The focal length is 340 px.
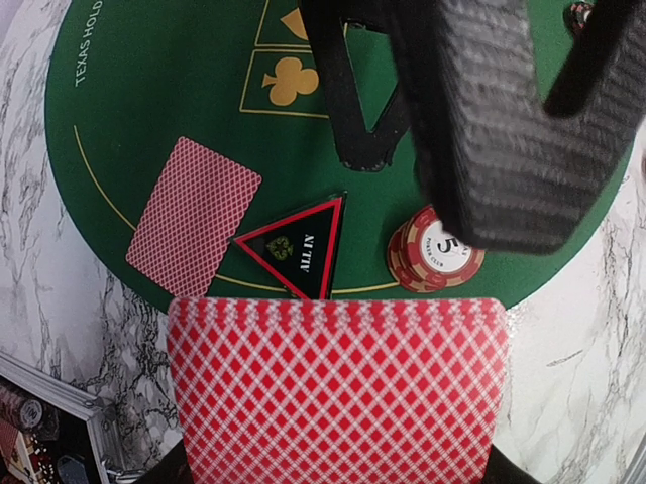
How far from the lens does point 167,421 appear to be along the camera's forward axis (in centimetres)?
20.0

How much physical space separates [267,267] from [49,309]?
20.0 centimetres

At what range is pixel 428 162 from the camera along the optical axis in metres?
0.032

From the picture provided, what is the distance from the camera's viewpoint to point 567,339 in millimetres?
172

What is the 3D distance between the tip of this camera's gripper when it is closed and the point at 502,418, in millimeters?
148

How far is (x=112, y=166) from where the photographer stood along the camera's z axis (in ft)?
0.641

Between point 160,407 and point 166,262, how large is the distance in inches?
4.10

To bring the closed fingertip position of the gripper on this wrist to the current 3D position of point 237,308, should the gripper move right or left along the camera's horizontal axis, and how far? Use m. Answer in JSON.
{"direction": "left", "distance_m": 0.017}

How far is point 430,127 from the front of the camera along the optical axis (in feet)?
0.097

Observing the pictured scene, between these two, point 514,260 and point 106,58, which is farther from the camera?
point 106,58

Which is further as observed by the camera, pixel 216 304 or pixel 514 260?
pixel 514 260

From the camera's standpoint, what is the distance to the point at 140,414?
0.664 feet

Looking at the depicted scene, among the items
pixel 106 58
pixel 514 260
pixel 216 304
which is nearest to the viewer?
pixel 216 304

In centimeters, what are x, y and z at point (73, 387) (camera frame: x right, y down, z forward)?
(-20.6, 11.2, 20.5)

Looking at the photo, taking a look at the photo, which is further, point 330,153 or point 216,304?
point 330,153

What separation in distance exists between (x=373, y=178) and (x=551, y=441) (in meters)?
0.214

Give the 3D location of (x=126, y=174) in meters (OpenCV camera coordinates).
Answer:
(-0.134, -0.049, 0.194)

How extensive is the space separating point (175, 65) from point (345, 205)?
15.0 centimetres

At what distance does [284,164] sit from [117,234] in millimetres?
122

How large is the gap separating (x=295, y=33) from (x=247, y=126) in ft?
0.220

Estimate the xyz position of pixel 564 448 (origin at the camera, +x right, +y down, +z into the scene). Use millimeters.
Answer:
(167, 142, 173)

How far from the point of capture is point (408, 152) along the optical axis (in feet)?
0.579

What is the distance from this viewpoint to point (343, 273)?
0.598 feet

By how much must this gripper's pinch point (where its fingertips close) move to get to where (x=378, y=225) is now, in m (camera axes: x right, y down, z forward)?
(0.025, -0.066, 0.087)

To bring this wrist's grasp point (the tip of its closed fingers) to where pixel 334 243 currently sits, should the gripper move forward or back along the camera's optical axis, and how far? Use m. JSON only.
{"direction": "forward", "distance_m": 0.079}

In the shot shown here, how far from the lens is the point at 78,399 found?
19.1 centimetres

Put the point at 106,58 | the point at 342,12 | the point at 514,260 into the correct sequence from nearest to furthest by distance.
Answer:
the point at 342,12, the point at 514,260, the point at 106,58
